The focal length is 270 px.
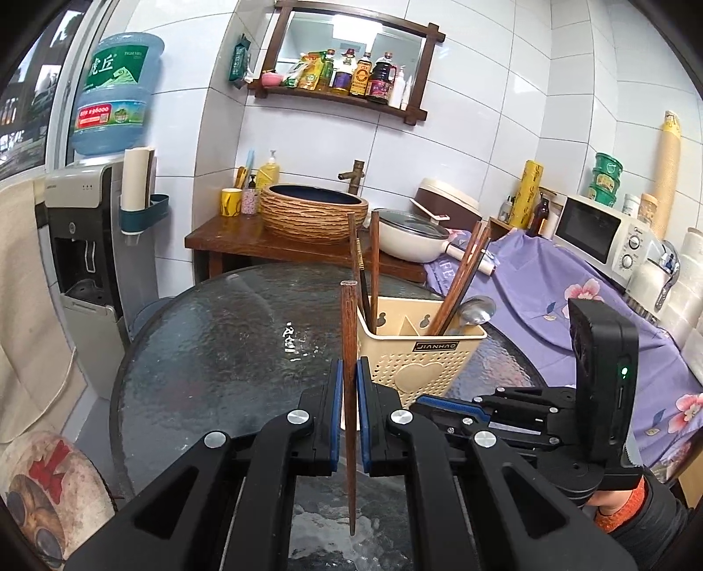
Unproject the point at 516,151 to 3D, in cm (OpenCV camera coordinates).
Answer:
(86.9, -75.8, 106.6)

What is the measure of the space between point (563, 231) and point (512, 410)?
109.5 centimetres

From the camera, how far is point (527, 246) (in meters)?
0.945

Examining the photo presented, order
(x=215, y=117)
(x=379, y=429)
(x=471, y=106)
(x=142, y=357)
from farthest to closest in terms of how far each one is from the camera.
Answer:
(x=471, y=106) > (x=215, y=117) > (x=142, y=357) > (x=379, y=429)

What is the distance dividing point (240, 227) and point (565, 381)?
1.168 meters

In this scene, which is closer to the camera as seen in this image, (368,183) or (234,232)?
(234,232)

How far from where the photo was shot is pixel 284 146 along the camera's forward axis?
1.013 m

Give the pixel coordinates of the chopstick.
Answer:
[349, 365]

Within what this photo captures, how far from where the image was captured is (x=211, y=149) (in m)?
0.743

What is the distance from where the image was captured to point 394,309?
0.301 metres

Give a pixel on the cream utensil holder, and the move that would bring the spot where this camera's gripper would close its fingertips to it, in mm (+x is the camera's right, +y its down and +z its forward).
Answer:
[418,356], offset (65, 24, 120)

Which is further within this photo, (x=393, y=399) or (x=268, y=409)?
(x=268, y=409)

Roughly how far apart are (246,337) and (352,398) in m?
0.344

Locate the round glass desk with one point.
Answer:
(211, 352)

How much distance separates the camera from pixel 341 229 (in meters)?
0.828

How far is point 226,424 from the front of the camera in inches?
10.59

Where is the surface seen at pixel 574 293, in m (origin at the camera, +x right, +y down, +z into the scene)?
(0.759, -0.009, 0.682)

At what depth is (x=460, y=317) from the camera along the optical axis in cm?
30.3

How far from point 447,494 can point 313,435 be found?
0.044 meters

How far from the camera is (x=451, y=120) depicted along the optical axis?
995 mm
